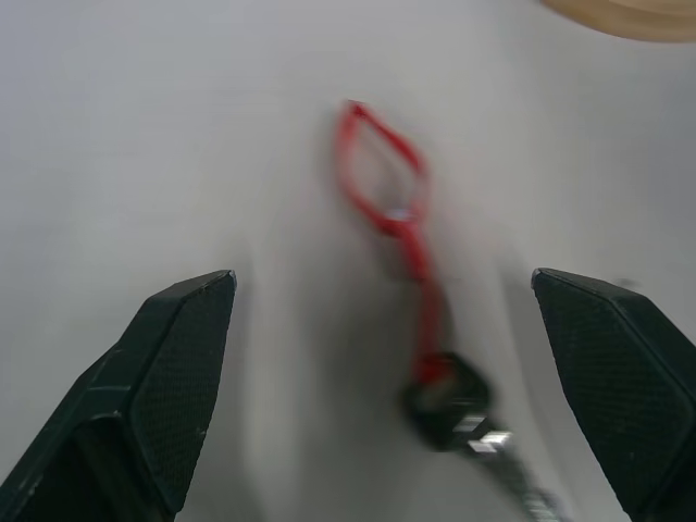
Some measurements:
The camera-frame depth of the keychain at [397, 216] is 13.1 centimetres.
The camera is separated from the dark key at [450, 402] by 10.6 centimetres.
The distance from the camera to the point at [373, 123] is 14.6 centimetres.
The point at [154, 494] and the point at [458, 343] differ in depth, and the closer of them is the point at [154, 494].
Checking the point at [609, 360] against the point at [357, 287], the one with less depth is the point at [609, 360].
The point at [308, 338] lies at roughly 11.5 centimetres from the camera.
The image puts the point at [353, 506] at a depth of 9.6 centimetres.
